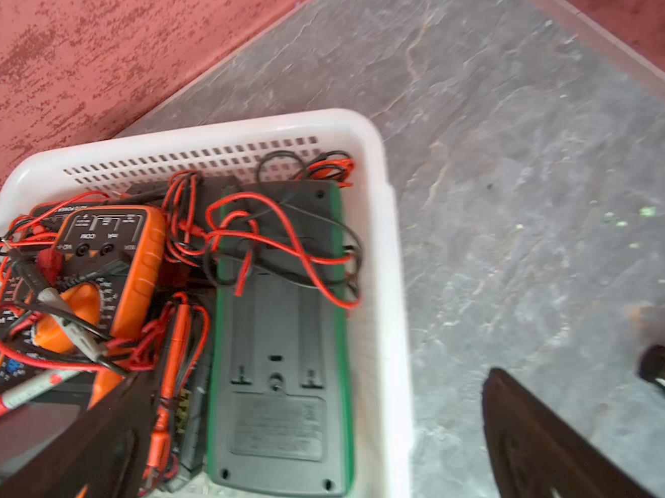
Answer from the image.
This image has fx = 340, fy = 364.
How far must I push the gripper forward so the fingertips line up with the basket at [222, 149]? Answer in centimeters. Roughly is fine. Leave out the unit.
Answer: 21
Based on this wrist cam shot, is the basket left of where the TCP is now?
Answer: yep
